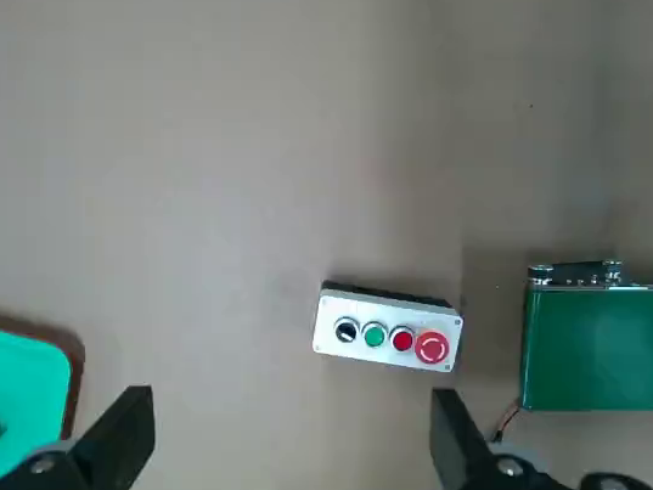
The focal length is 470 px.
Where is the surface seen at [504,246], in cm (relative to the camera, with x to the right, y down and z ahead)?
(22.7, 0.2, 60.7)

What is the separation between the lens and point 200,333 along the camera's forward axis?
0.629 m

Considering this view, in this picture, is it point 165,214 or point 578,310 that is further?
point 165,214

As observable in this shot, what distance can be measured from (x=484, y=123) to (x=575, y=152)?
4.75 inches

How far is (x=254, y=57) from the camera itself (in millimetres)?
566

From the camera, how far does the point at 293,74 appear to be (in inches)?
22.40

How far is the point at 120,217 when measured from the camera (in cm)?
60.1

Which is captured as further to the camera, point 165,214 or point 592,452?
point 592,452

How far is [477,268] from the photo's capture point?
61.2 centimetres

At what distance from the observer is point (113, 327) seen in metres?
0.628

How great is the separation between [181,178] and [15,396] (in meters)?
0.384

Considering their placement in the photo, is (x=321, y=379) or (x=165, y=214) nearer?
(x=165, y=214)

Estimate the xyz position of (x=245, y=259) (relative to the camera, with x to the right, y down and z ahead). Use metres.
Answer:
(-0.106, 0.019, 0.611)

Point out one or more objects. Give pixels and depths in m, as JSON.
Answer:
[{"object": "control box", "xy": [388, 336], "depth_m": 0.553}]

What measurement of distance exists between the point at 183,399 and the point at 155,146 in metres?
0.342

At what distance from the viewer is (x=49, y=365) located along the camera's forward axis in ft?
2.049

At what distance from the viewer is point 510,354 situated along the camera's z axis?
633 millimetres

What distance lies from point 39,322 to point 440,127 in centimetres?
58.5
